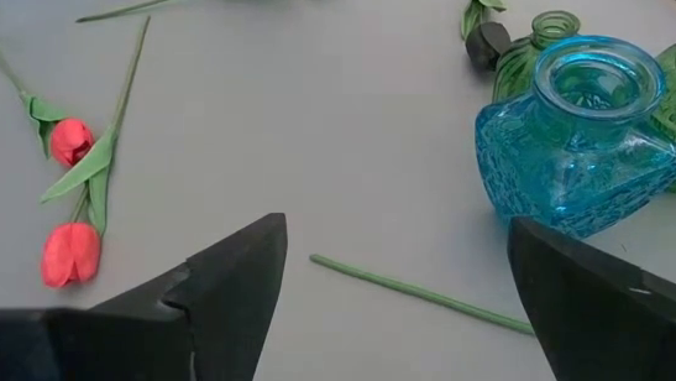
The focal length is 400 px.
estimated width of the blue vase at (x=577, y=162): 0.092m
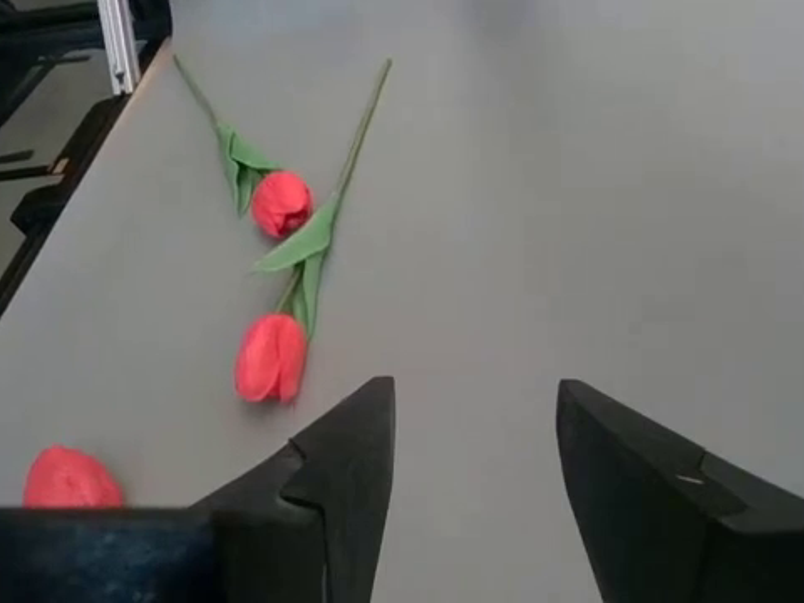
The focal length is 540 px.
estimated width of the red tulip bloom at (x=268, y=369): 0.033m
